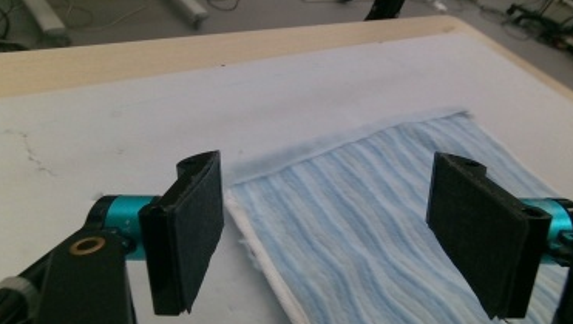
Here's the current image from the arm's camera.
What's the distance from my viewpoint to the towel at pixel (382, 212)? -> 21.2 centimeters.
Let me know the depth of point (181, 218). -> 7.0 centimeters.
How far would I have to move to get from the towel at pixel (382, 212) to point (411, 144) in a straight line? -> 8.5 centimeters.
